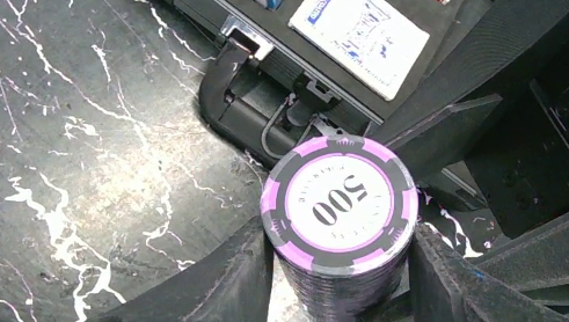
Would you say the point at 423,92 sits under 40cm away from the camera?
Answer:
yes
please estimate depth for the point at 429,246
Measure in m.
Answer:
0.115m
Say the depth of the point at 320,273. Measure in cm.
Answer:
11.9cm
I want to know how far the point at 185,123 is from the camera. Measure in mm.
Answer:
369mm
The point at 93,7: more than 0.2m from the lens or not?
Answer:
yes
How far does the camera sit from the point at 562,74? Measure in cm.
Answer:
15.0cm
